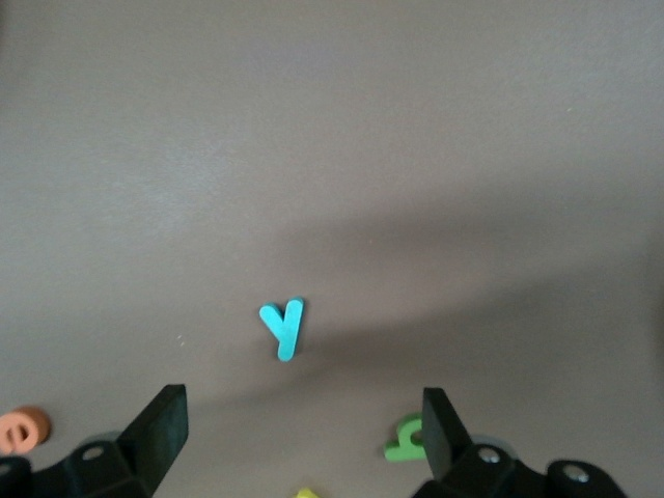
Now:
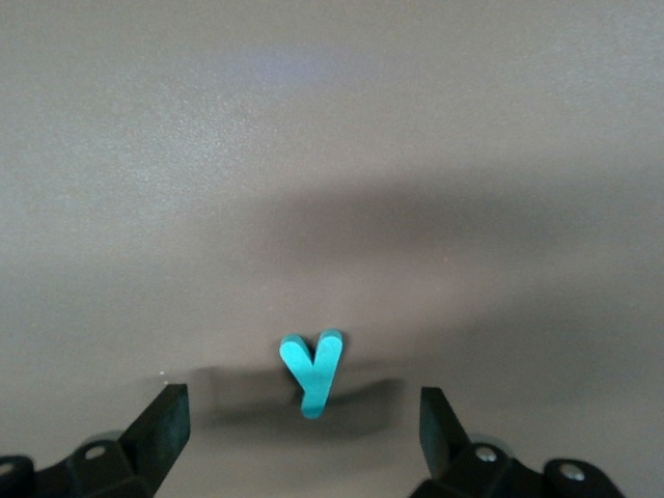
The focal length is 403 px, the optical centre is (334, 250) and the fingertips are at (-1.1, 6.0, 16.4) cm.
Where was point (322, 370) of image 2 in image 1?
[290, 326]
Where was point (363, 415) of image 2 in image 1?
[323, 358]
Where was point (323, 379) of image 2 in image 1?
[291, 332]
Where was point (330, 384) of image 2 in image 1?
[296, 336]
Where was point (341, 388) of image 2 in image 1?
[306, 339]
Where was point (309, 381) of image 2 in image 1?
[282, 334]
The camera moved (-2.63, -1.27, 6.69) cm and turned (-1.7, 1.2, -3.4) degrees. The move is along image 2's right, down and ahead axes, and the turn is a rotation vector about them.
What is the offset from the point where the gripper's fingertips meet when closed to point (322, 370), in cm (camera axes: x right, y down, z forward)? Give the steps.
In image 1: (290, 326)
Lens distortion: small
With the camera's turn undone = (290, 326) rotated by (1.7, -1.2, 3.4) degrees = (278, 311)
Parallax in y = 311 - 370 = -59 px
Pixels from centre = 311 - 250 = 61 px
Depth = (focal length × move down - pixels from centre × move ahead) / parallax = (403 × (-1.27) - 61 × 6.69) / (-59) = (-511.81 - 408.09) / (-59) = -919.9 / (-59) = 15.6 cm
Right of the camera = (x - centre x) × depth / focal length = (322 - 334) × 15.6 / 403 = -0.5 cm
Down from the camera = (y - centre y) × depth / focal length = (370 - 250) × 15.6 / 403 = 4.6 cm
From the fingertips = (right, down, depth) - fingertips = (-0.5, 4.6, 15.6) - (-1.1, 6.0, 16.4) = (0.6, -1.4, -0.8) cm
Between the fingers? maybe
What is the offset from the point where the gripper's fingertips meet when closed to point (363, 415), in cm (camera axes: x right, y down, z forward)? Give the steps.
In image 1: (323, 358)
Lens distortion: small
With the camera's turn undone = (323, 358) rotated by (1.7, -1.2, 3.4) degrees = (309, 344)
Parallax in y = 344 - 415 = -71 px
Pixels from centre = 344 - 250 = 94 px
Depth = (focal length × move down - pixels from centre × move ahead) / parallax = (403 × (-1.27) - 94 × 6.69) / (-71) = (-511.81 - 628.86) / (-71) = -1140.67 / (-71) = 16.1 cm
Right of the camera = (x - centre x) × depth / focal length = (363 - 334) × 16.1 / 403 = 1.2 cm
Down from the camera = (y - centre y) × depth / focal length = (415 - 250) × 16.1 / 403 = 6.6 cm
From the fingertips = (right, down, depth) - fingertips = (1.2, 6.6, 16.1) - (-1.1, 6.0, 16.4) = (2.3, 0.6, -0.3) cm
Between the fingers? maybe
